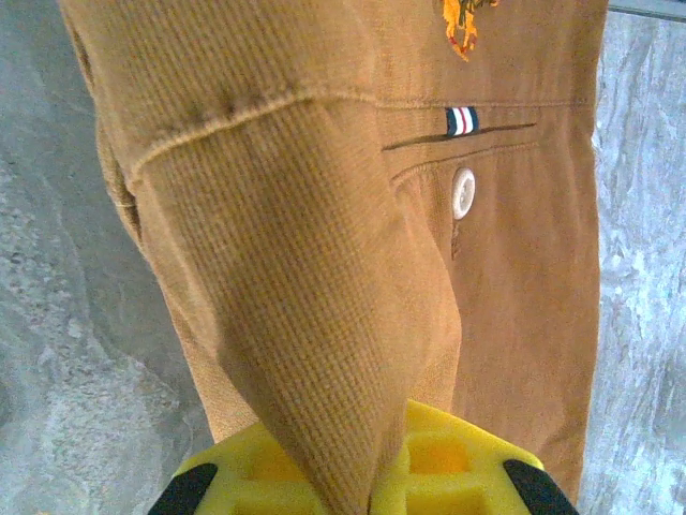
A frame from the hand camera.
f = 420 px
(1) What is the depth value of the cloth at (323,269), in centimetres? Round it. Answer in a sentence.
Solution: From the viewpoint of this photo, the cloth at (323,269) is 6 centimetres away.
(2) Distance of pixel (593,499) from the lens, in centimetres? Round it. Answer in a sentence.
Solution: The z-distance from the camera to pixel (593,499) is 34 centimetres.
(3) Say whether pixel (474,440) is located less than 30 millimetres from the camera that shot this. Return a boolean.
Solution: False
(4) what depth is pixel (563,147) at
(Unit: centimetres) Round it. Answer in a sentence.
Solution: Along the camera's viewing axis, pixel (563,147) is 23 centimetres out.
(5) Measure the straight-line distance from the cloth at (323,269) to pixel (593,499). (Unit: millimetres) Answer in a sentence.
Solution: From the cloth at (323,269) to pixel (593,499) it is 400 millimetres.
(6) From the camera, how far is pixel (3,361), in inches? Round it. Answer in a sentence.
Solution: The z-distance from the camera to pixel (3,361) is 4 inches.
